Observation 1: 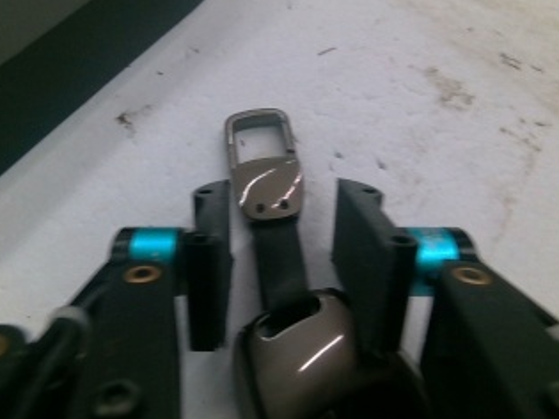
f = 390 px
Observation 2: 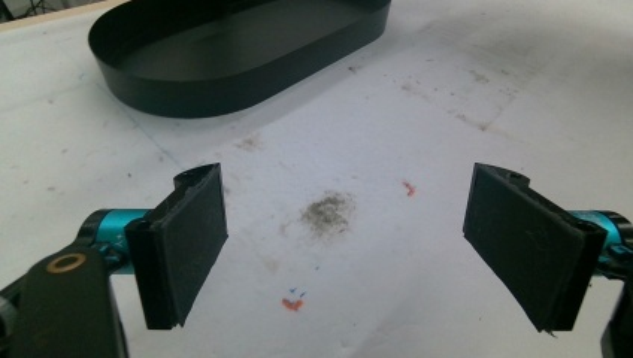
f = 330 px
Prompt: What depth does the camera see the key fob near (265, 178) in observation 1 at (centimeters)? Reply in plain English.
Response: From the lens, the key fob near (265, 178) in observation 1 is about 10.4 centimetres away.

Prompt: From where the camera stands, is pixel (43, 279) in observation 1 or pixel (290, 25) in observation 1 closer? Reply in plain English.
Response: Between pixel (43, 279) in observation 1 and pixel (290, 25) in observation 1, the one closer to the camera is pixel (43, 279) in observation 1.

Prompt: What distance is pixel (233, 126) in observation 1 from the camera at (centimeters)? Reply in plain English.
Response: Looking through the camera, pixel (233, 126) in observation 1 is about 12.9 centimetres away.

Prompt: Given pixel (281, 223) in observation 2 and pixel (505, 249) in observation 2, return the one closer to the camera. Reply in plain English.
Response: The nearer to the camera, of pixel (281, 223) in observation 2 and pixel (505, 249) in observation 2, is pixel (505, 249) in observation 2.

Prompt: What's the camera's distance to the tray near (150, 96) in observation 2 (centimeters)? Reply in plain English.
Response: The z-distance from the camera to the tray near (150, 96) in observation 2 is 21.6 centimetres.

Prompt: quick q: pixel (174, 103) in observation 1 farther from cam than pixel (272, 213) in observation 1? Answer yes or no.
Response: Yes.

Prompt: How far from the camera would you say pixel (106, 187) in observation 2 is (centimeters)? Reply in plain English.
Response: Relative to the camera, pixel (106, 187) in observation 2 sits at a depth of 18.5 centimetres.

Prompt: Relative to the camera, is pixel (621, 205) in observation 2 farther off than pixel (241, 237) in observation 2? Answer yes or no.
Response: Yes.

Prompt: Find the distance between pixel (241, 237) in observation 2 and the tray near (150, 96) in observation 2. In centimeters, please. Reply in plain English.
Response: In the real scene, pixel (241, 237) in observation 2 and the tray near (150, 96) in observation 2 are separated by 12.2 centimetres, point to point.

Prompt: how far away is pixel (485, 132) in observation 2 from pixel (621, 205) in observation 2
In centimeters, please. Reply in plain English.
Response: The actual distance between pixel (621, 205) in observation 2 and pixel (485, 132) in observation 2 is close to 9.2 centimetres.

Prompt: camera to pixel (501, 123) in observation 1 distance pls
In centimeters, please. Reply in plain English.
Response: Pixel (501, 123) in observation 1 has a depth from the camera of 14.0 centimetres.

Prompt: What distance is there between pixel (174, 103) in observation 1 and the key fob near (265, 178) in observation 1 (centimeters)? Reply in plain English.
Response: The actual distance between pixel (174, 103) in observation 1 and the key fob near (265, 178) in observation 1 is close to 5.5 centimetres.

